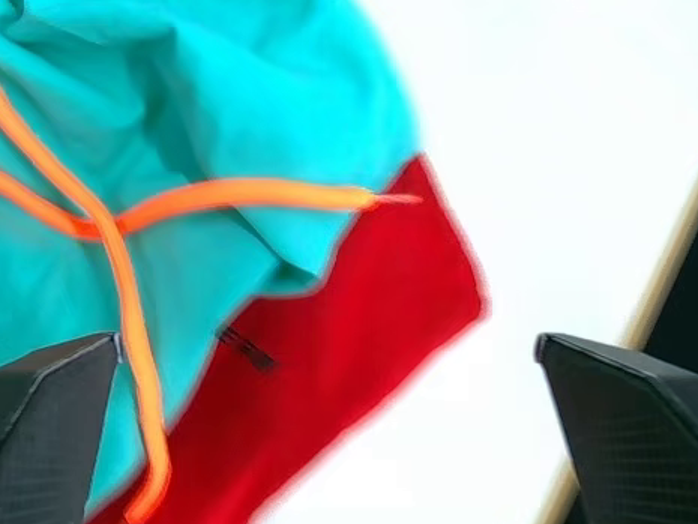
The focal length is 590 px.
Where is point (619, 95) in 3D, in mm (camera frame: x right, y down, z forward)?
(140, -86, 321)

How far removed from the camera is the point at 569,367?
99 millimetres

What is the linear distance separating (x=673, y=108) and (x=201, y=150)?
288mm

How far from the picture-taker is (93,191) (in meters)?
0.151

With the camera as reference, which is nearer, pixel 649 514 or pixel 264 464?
pixel 649 514

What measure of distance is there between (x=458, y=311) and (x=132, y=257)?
0.128m

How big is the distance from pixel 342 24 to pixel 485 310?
125mm

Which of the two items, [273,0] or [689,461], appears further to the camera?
[273,0]

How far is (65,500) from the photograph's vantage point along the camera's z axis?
7.6cm

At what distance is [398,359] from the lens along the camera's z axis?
0.212 m

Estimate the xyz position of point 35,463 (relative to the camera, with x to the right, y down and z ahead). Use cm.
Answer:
(-3.7, 2.4, 6.6)

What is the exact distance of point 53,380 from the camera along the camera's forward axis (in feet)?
0.236

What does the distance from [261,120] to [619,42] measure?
0.832ft

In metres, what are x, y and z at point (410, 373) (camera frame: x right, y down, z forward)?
(0.022, 0.041, 0.216)

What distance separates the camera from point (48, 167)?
14.4 cm

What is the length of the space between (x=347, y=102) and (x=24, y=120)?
3.41 inches

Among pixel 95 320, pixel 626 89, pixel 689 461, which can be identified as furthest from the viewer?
pixel 626 89

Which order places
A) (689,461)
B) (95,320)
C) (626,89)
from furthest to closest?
(626,89) → (95,320) → (689,461)

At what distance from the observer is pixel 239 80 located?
154 mm

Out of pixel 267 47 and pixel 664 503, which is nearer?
pixel 664 503

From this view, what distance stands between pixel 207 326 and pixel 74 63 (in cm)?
8.2

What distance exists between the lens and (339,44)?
177 millimetres

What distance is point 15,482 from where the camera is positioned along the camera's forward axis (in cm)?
6.1
